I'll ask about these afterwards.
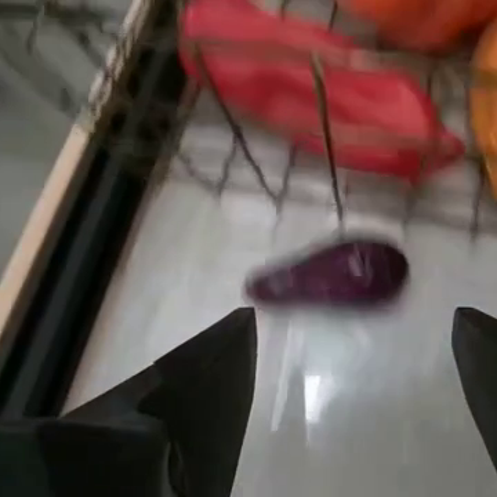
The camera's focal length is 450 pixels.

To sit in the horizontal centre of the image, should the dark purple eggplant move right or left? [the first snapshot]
Left.
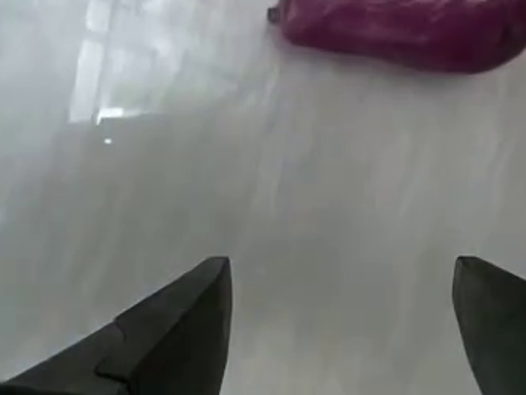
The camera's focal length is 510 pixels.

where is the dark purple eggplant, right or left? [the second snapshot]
Right.
